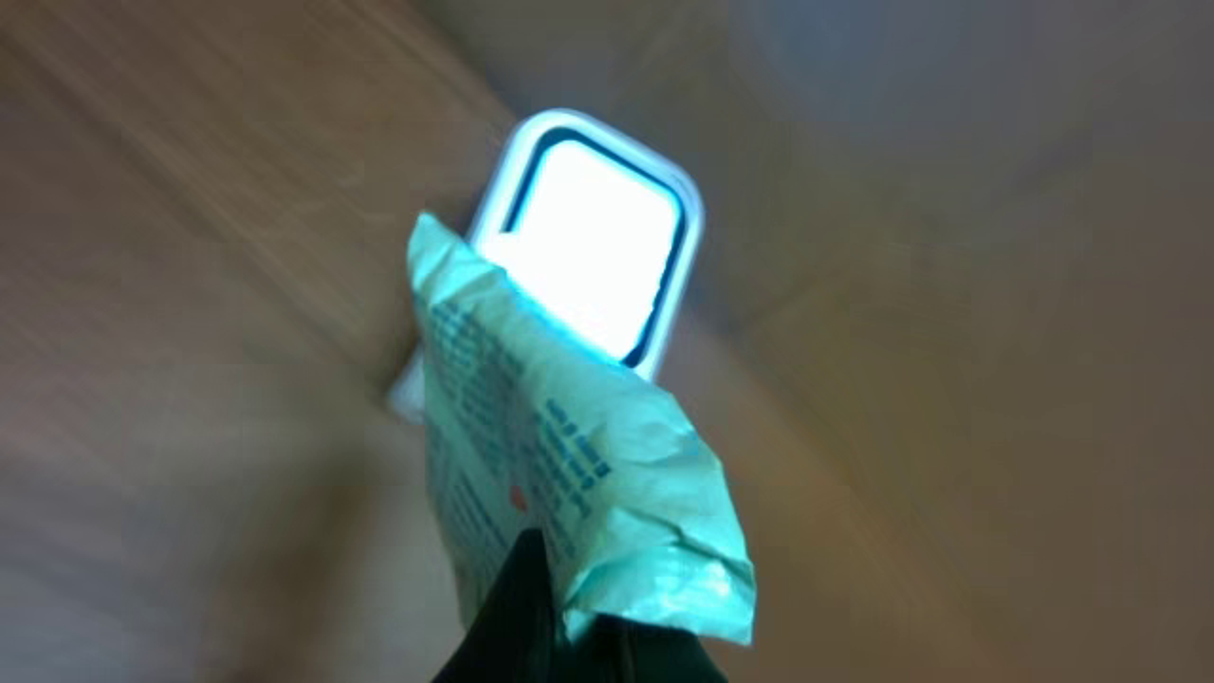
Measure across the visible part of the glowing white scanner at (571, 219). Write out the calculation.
Physical size ≈ 8.6 cm
Edge pixels: (496, 176), (683, 285)
Size in the image = √((683 - 496)² + (285 - 176)²) = 216 px
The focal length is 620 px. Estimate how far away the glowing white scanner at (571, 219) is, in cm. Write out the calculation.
Depth = focal length × physical size / size in the image = 620 × 8.6 / 216 = 24.7 cm
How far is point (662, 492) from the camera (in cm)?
7.8
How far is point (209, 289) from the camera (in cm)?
24.0
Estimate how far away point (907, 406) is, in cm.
33.9
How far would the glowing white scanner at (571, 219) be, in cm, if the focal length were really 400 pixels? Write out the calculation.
Depth = focal length × physical size / size in the image = 400 × 8.6 / 216 = 15.9 cm
